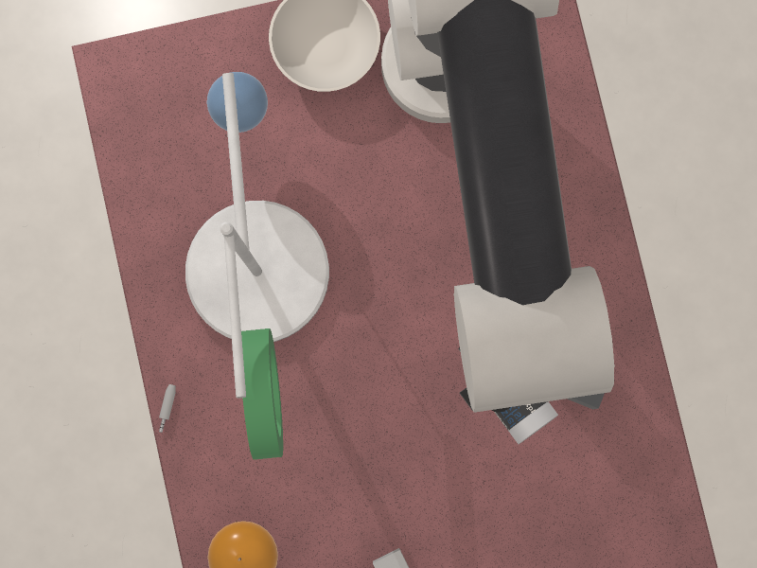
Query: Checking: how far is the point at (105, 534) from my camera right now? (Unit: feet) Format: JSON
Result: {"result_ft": 7.2}
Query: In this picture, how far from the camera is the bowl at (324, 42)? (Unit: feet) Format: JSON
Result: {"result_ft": 5.2}
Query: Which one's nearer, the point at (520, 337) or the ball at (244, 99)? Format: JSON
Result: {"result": "point at (520, 337)"}
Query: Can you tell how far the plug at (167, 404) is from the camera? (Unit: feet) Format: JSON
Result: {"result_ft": 5.0}
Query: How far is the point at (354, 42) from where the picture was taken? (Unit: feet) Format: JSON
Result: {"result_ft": 5.2}
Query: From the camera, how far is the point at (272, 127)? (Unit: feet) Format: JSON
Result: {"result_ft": 5.1}
